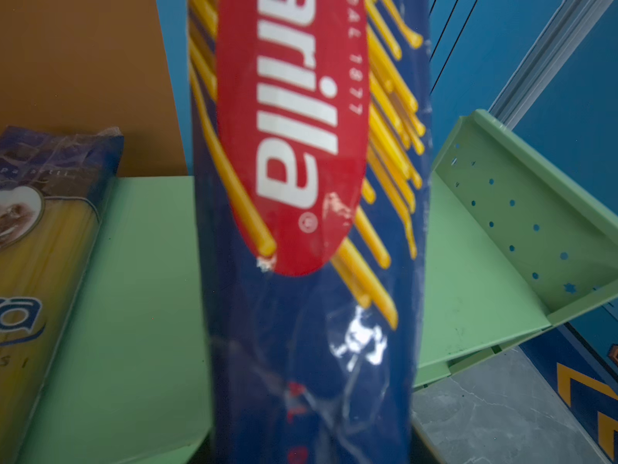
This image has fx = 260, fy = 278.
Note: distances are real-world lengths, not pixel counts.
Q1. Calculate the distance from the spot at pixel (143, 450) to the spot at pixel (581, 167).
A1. 0.654 m

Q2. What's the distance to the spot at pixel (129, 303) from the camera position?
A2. 0.169 m

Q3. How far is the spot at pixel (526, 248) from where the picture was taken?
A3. 0.245 m

